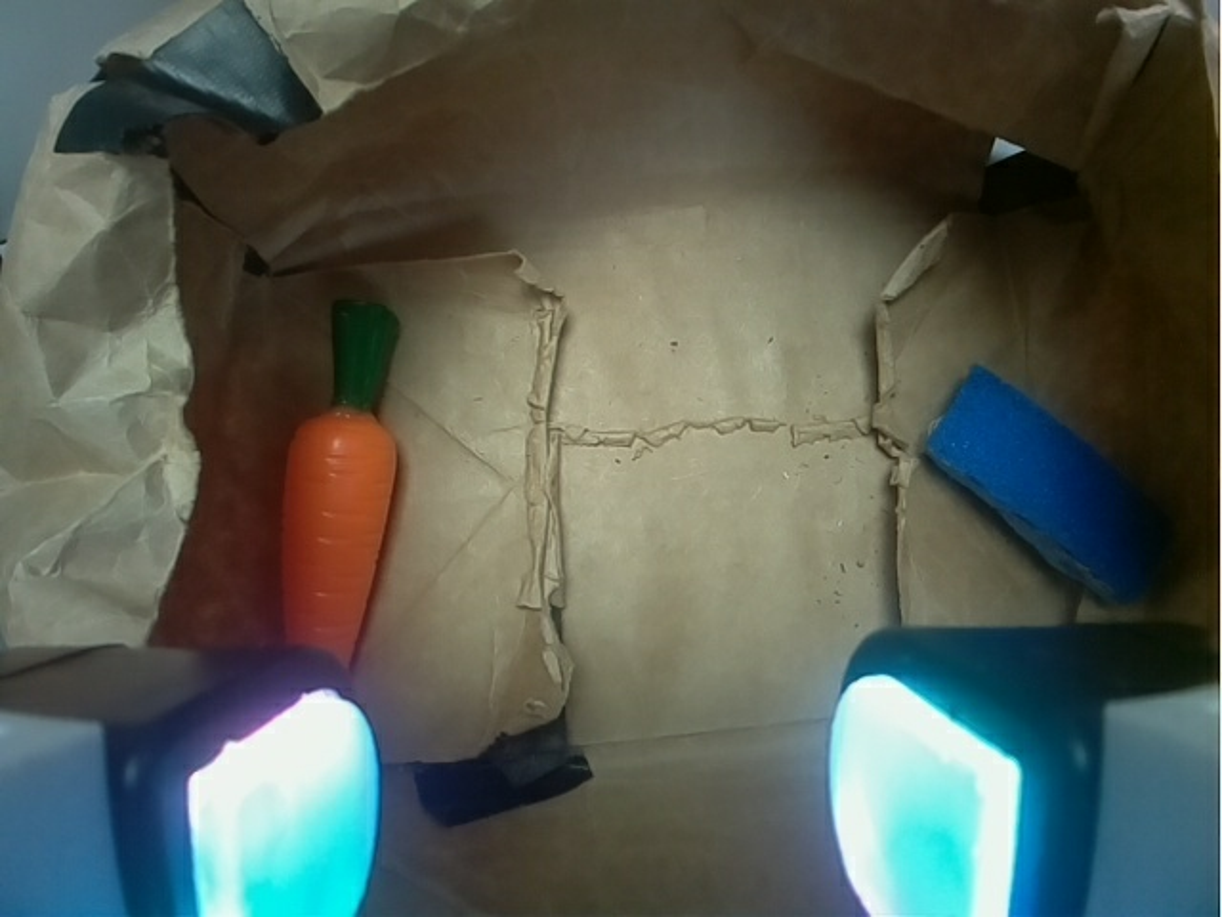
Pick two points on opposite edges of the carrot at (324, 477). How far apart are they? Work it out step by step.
Actual size ≈ 2.9 cm
Endpoints: (287, 471), (391, 488)
Size in pixels = √((391 - 287)² + (488 - 471)²) = 105 px
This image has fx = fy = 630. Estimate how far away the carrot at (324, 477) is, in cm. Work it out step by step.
Distance from the camera = focal length · actual size / size in pixels = 630 · 2.9 / 105 = 17.4 cm
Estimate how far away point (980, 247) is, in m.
0.19
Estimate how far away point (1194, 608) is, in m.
0.14
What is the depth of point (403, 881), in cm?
18.3
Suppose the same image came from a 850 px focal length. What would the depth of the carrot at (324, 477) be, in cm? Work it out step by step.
Distance from the camera = focal length · actual size / size in pixels = 850 · 2.9 / 105 = 23.5 cm
